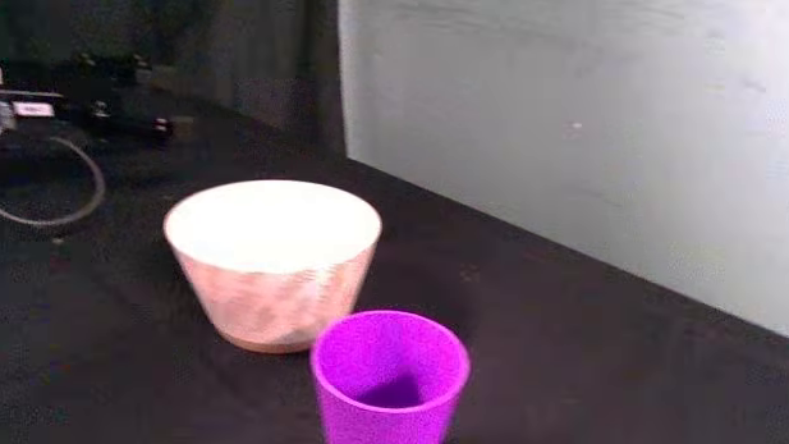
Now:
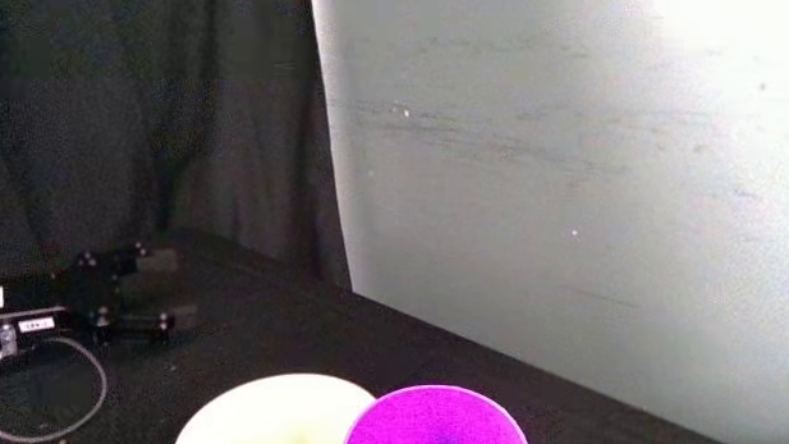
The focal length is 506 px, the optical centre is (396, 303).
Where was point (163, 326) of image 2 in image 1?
[161, 128]
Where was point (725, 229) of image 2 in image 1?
[725, 123]
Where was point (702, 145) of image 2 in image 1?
[717, 32]
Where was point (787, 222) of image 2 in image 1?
[787, 115]
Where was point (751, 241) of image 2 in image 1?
[748, 135]
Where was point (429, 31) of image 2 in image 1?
out of view
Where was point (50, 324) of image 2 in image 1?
[47, 111]
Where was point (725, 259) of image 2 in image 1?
[720, 154]
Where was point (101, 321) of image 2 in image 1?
[100, 113]
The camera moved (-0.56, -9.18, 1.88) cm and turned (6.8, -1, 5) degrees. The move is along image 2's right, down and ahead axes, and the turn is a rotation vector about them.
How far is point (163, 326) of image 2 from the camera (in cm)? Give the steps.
In image 1: (161, 128)
Lens distortion: small
Without the rotation = (161, 128) rotated by (-6.8, 1, -5) degrees = (167, 214)
Shift in y = 214 - 326 = -112 px
Pixels from centre = 214 - 303 = -89 px
Depth = (focal length * move down - pixels from centre * move ahead) / shift = (506 * (-9.18) - (-89) * 1.88) / (-112) = (-4645.08 - (-167.32)) / (-112) = -4477.76 / (-112) = 40.0 cm
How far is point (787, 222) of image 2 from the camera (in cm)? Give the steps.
In image 1: (787, 115)
Lens distortion: small
Without the rotation = (787, 115) rotated by (-6.8, 1, -5) degrees = (770, 146)
Shift in y = 146 - 222 = -76 px
Pixels from centre = 146 - 303 = -157 px
Depth = (focal length * move down - pixels from centre * move ahead) / shift = (506 * (-9.18) - (-157) * 1.88) / (-76) = (-4645.08 - (-295.16)) / (-76) = -4349.92 / (-76) = 57.2 cm
